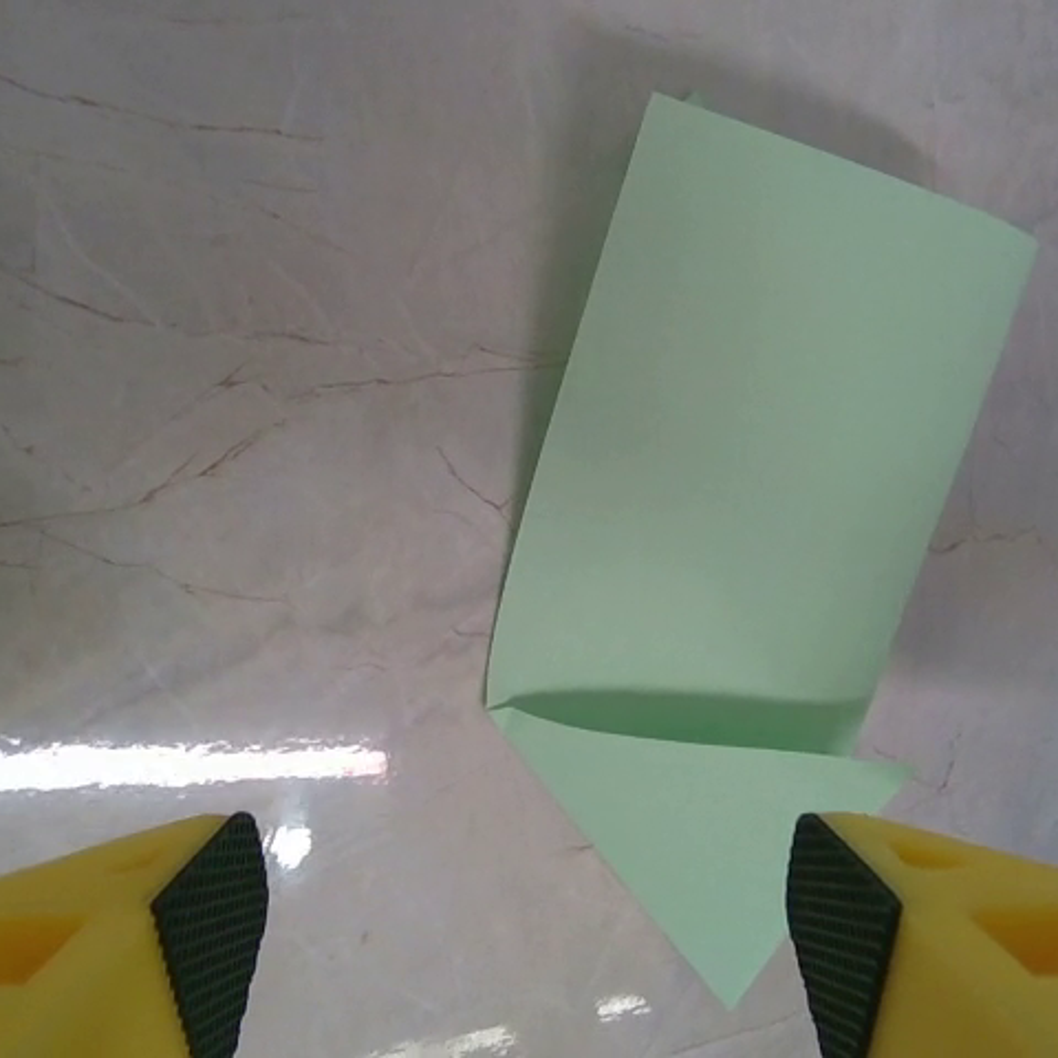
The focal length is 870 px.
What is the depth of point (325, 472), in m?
0.13
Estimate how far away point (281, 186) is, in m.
0.11
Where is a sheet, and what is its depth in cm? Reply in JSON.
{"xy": [761, 441], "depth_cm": 17.2}
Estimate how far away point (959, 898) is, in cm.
6.9
